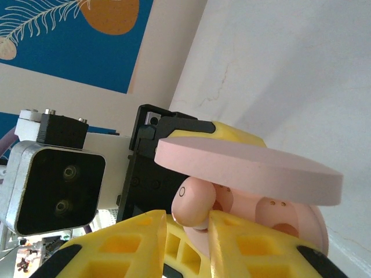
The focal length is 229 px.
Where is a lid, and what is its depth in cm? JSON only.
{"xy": [249, 168], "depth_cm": 6.0}
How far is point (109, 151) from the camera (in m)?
0.153
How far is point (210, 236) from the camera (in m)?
0.087
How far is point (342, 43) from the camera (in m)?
0.328
